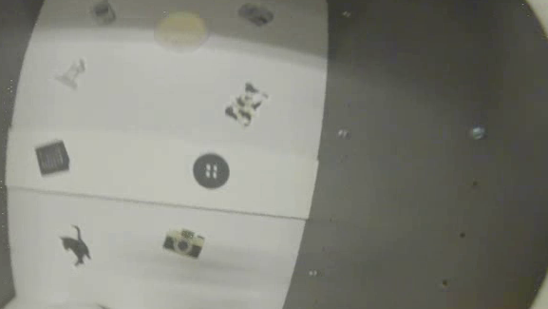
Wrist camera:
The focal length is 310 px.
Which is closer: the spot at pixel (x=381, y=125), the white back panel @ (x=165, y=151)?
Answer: The spot at pixel (x=381, y=125).
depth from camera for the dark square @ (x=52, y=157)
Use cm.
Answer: Approximately 26.9 cm.
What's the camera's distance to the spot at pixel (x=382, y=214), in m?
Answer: Approximately 0.227 m.
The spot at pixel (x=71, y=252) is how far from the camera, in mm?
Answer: Approximately 269 mm.
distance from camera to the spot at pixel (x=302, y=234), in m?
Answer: Approximately 0.345 m.
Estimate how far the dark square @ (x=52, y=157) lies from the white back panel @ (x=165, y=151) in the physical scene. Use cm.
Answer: Approximately 12.4 cm.
